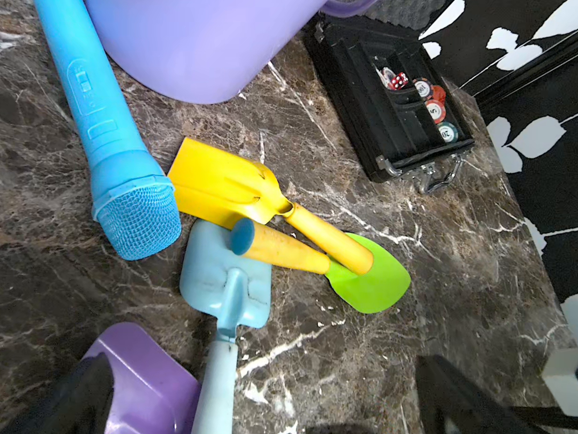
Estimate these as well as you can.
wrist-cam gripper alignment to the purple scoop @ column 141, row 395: Left by 6.6 cm, then down by 8.4 cm.
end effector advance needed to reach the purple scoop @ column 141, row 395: 4.5 cm.
